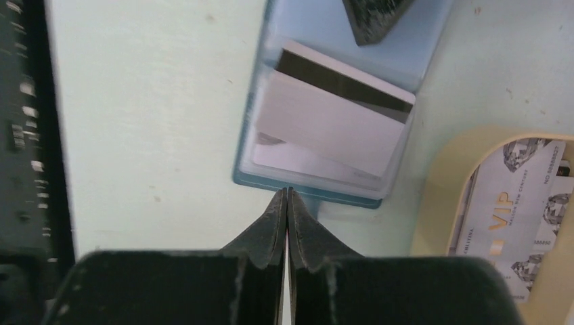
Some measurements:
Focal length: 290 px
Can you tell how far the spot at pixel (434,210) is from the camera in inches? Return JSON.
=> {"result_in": 7.2}
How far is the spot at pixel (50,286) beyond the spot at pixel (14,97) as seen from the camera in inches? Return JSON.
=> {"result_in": 1.3}
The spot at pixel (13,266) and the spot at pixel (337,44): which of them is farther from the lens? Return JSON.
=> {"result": "spot at pixel (13,266)"}
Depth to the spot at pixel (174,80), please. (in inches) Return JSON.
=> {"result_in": 6.9}
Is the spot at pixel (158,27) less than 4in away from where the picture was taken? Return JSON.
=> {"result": false}
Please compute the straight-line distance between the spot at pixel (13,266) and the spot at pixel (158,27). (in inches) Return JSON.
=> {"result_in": 7.3}
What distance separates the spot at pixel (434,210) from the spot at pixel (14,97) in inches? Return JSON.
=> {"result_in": 10.3}
